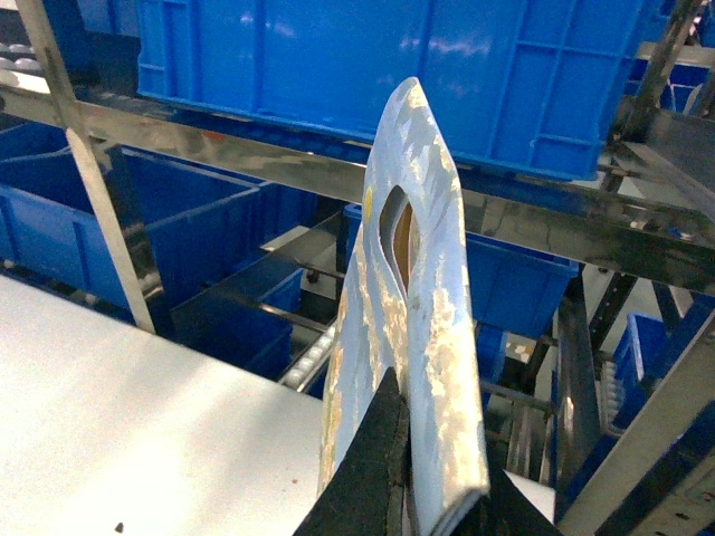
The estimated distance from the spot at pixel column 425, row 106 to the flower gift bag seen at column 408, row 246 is 4 centimetres.
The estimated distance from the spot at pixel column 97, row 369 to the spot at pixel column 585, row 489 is 65 centimetres.
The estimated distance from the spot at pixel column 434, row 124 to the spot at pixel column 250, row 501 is 50 centimetres.
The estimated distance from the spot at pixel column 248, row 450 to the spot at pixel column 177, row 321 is 32 centimetres.
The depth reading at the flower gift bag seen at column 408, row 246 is 12 centimetres.
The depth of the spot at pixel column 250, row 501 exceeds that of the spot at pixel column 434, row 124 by 39 centimetres.
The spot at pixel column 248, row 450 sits 54 centimetres from the camera.
